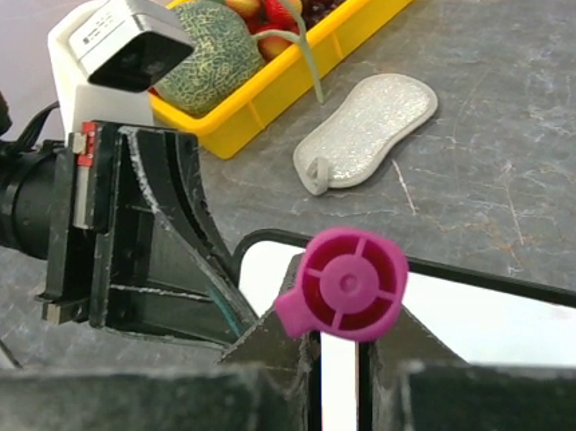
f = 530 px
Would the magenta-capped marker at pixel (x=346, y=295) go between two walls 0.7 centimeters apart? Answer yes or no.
No
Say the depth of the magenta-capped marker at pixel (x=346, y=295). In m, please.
0.082 meters
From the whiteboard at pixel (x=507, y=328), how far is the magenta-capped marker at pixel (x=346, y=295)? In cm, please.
14.3 centimeters
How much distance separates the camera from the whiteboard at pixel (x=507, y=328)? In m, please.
0.206 meters
